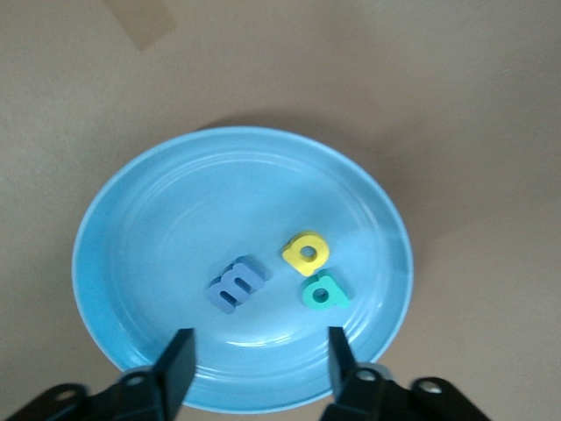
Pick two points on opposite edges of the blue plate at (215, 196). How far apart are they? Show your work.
Real size ~ 19.2 cm
Opposite edges: (73, 270), (412, 270)
Size in the image = 412 - 73 = 339 px
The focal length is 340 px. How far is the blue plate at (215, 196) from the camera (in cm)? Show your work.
Distance = focal length * real size / size in the image = 340 * 19.2 / 339 = 19.3 cm
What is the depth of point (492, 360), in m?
0.27
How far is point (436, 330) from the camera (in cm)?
25.0
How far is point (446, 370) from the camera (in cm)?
26.6
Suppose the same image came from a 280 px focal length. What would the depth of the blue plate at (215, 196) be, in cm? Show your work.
Distance = focal length * real size / size in the image = 280 * 19.2 / 339 = 15.9 cm
